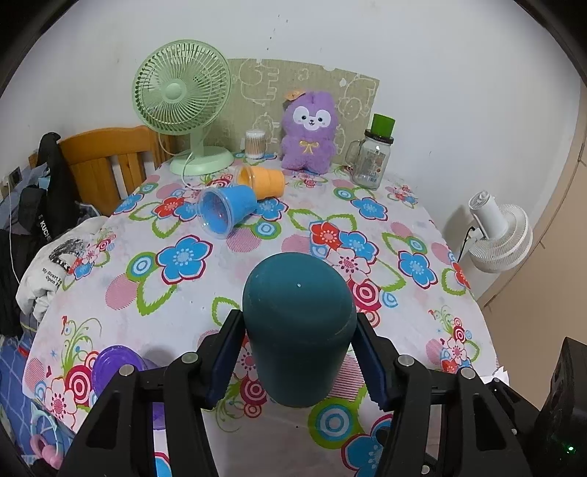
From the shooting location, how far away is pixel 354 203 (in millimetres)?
465

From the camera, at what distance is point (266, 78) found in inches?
17.96

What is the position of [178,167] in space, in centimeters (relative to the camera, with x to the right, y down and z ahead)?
(-29.2, -21.8, 47.5)

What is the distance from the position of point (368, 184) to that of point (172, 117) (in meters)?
0.473

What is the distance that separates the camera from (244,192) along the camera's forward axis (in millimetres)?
341

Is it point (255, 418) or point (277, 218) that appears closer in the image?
point (255, 418)

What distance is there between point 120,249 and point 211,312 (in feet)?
0.678

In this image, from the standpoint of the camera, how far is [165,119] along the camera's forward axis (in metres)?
0.344

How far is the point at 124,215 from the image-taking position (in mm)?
349

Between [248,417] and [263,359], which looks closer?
[263,359]

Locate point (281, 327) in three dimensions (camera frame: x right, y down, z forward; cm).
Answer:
(-0.6, 2.9, 8.9)

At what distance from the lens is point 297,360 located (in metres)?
0.092

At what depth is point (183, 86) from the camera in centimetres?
29.6

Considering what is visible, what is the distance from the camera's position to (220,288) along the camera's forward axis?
0.272m

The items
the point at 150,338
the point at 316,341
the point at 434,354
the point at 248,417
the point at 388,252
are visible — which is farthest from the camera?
the point at 388,252

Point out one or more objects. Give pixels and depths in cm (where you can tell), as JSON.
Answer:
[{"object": "white fan", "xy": [499, 235]}, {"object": "orange cup", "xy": [262, 182], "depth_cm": 37.6}, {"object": "wooden chair", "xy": [106, 161]}, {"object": "dark teal cup", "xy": [299, 327], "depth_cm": 8.9}, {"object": "blue cup", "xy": [227, 211]}, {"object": "green fan", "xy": [183, 99], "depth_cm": 31.7}]

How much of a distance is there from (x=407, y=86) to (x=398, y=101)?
2.36 inches

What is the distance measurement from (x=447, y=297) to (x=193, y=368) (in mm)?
374
